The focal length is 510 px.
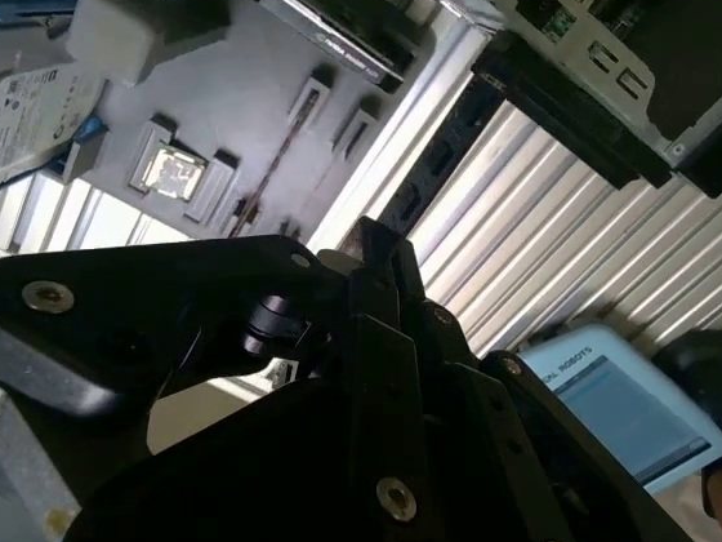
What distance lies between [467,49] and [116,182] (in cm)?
26.1

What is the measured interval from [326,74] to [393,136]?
0.06 metres

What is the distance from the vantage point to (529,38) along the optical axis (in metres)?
0.17

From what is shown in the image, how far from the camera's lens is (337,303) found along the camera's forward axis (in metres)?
0.11

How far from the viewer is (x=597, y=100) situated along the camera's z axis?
0.19m

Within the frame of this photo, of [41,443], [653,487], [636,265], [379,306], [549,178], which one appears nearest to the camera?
[41,443]

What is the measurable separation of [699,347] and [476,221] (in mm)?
239

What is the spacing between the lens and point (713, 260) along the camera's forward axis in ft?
1.33

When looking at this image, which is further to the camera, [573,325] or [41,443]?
[573,325]

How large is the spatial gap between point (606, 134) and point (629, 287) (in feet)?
0.84

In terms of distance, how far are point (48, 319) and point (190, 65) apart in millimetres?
301

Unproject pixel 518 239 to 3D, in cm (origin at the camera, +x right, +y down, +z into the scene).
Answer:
(12.2, -2.4, 39.4)

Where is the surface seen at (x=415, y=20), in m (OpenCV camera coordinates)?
(0.034, -0.158, 0.318)

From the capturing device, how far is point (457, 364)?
0.10 metres

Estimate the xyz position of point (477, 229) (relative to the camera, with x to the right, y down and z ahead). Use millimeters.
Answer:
(89, -32, 391)

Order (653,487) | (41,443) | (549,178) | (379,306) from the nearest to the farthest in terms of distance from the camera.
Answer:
(41,443) < (379,306) < (549,178) < (653,487)

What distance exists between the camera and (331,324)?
108 millimetres

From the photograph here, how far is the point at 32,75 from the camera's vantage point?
24.5 centimetres

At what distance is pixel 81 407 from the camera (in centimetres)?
6.5

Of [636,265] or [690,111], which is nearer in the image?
[690,111]

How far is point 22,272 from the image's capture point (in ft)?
0.24

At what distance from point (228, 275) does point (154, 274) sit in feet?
0.04
